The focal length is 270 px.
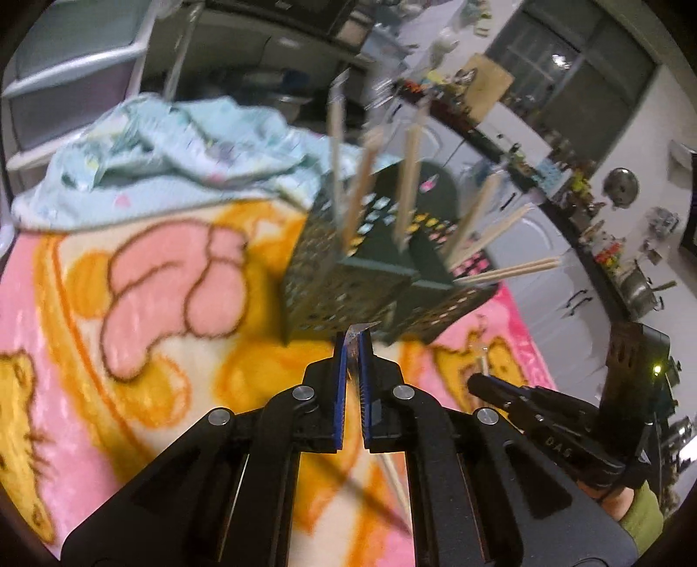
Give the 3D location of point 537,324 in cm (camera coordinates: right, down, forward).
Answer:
(89.7, 22.0, 103.1)

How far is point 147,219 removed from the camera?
0.217m

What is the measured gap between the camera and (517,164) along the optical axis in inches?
51.34

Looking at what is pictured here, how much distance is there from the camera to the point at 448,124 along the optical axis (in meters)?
1.133

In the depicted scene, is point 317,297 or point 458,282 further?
point 458,282

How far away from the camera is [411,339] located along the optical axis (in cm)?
28.7

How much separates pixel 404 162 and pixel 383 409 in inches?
6.36

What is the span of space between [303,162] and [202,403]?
336 mm

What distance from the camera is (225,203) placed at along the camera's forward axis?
28.3cm

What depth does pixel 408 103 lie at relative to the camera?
1167mm

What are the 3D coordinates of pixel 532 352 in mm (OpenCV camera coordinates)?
(356, 143, 418)

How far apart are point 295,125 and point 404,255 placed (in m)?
0.932

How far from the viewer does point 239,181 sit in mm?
292

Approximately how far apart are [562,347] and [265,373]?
1.081 meters

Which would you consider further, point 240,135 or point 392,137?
point 392,137

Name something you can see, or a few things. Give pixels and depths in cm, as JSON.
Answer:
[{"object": "crumpled pale blue cloth", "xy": [174, 144], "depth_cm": 24.7}]

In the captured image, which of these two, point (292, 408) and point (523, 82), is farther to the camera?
point (523, 82)

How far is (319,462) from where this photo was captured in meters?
0.165
